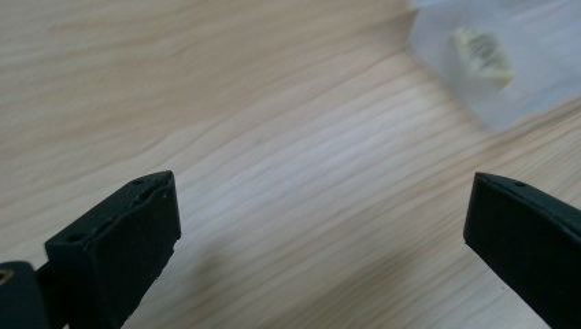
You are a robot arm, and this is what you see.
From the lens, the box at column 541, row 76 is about 16.2 centimeters away.
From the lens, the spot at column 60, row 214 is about 11.3 centimeters away.
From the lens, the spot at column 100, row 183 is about 12.0 centimeters away.
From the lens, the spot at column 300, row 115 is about 14.0 centimeters away.
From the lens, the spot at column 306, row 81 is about 15.0 centimeters away.
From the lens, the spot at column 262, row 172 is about 12.6 centimeters away.
